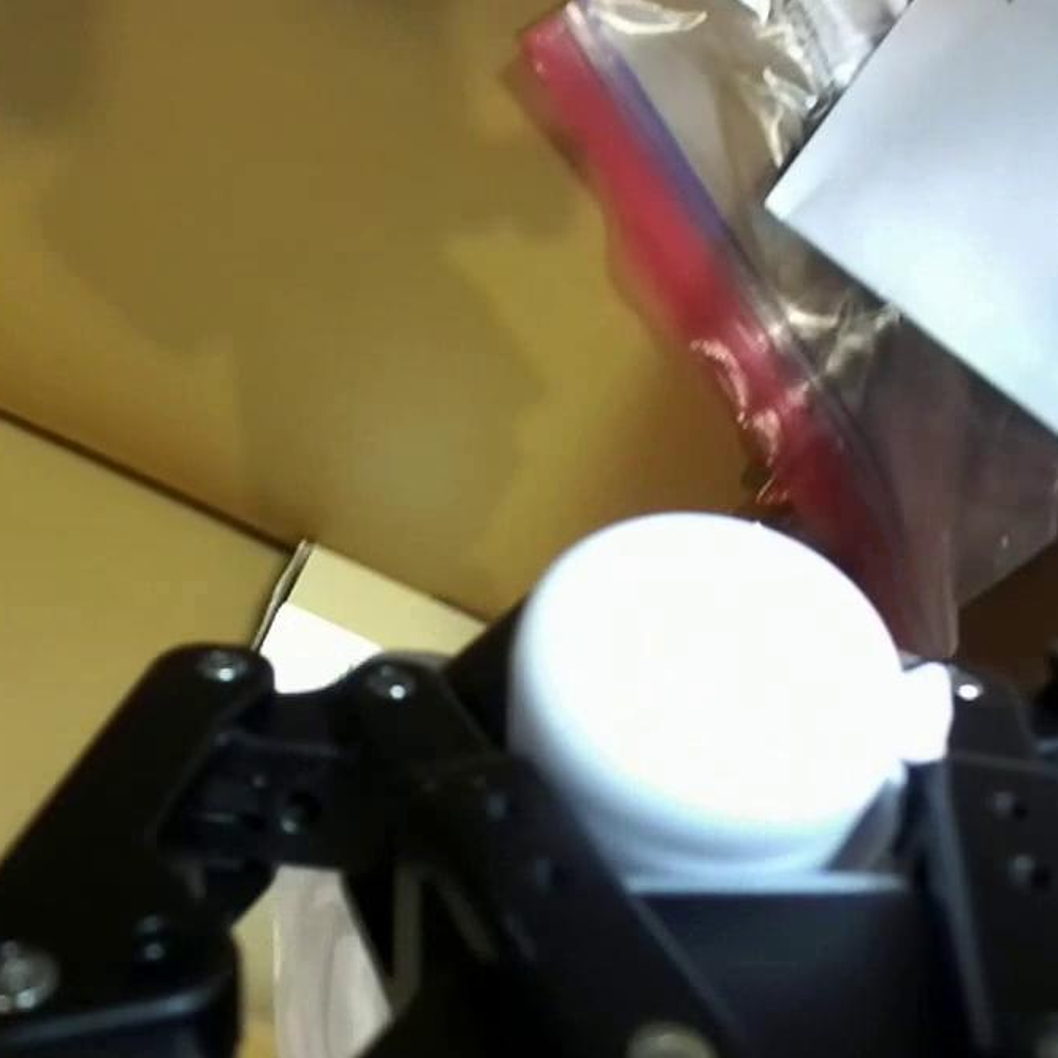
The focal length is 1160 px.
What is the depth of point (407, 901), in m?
0.103
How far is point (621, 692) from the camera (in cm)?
10.8
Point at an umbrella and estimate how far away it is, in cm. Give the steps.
Pixel: (711, 692)
Endpoints: (567, 553), (848, 839)
Size in the image = √((848 - 567)² + (839 - 553)²) = 401 px
True size ≈ 3.8 cm
Distance from the camera = focal length × true size / size in the image = 1160 × 3.8 / 401 = 11.0 cm
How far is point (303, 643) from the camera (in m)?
0.460
